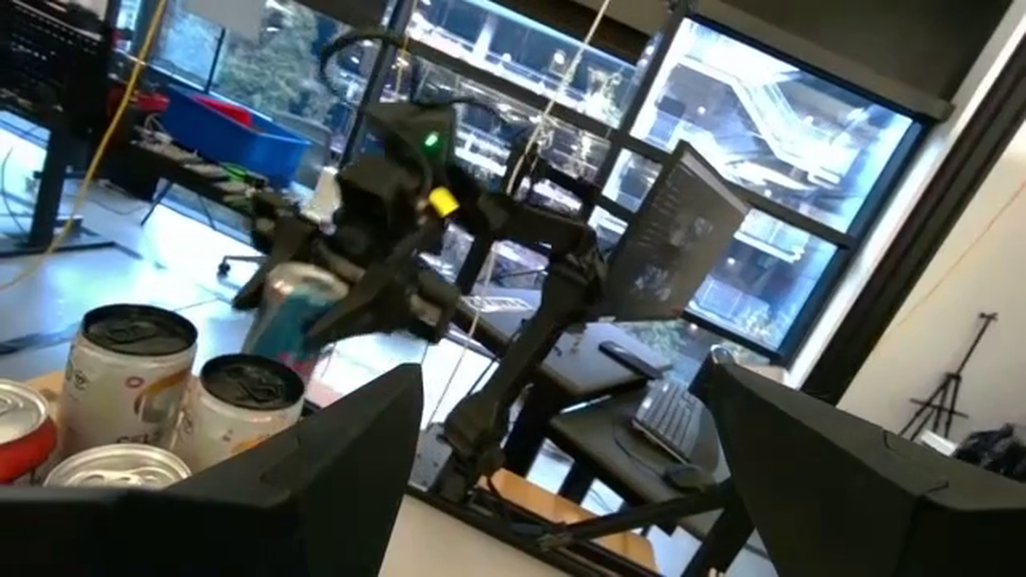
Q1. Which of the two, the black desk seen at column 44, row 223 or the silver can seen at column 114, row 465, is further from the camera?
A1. Looks like the black desk.

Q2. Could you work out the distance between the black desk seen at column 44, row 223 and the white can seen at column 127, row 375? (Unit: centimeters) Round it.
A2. I'd say 332 cm.

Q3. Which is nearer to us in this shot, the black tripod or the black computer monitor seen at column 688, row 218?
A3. The black computer monitor sits closer.

